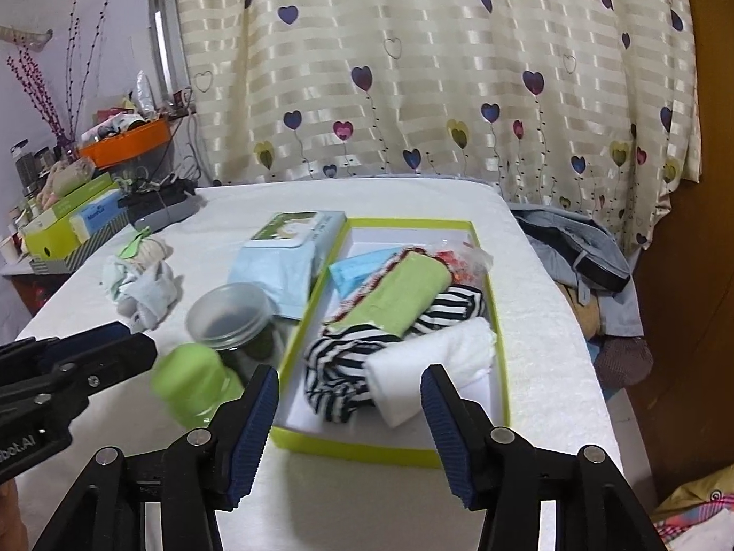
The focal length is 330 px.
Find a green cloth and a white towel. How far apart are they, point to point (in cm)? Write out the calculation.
Green cloth: pixel (415, 281), depth ≈ 26.0 cm
White towel: pixel (462, 346), depth ≈ 21.3 cm
Offset across the image ≈ 5.1 cm
Depth offset = 26.0 − 21.3 = 4.7 cm
Distance = √(offset across the image² + depth offset²) = √(5.1² + 4.7²) = 6.9 cm
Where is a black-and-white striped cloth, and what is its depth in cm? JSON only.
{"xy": [335, 385], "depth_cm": 21.1}
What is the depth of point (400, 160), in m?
0.734
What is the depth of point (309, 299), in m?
0.279
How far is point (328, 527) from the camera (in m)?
0.159
